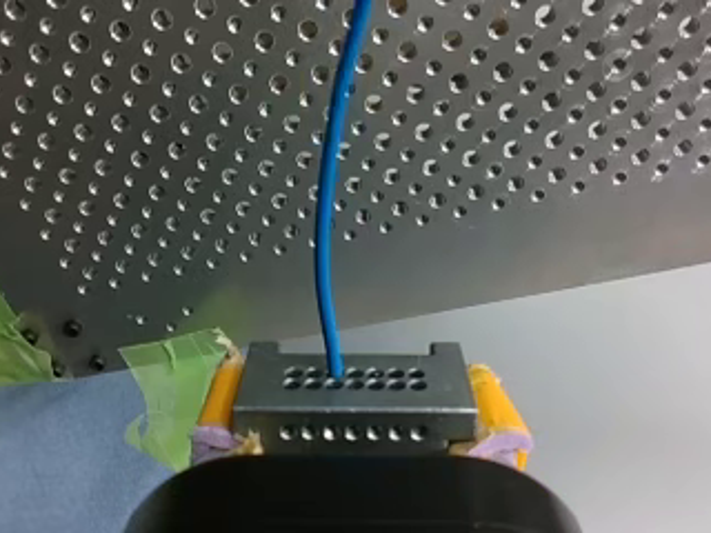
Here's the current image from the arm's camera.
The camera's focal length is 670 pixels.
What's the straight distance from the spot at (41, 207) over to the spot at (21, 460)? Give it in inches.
10.8
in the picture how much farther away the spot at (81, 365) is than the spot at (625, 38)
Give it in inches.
5.0
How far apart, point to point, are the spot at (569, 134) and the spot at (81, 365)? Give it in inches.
12.7
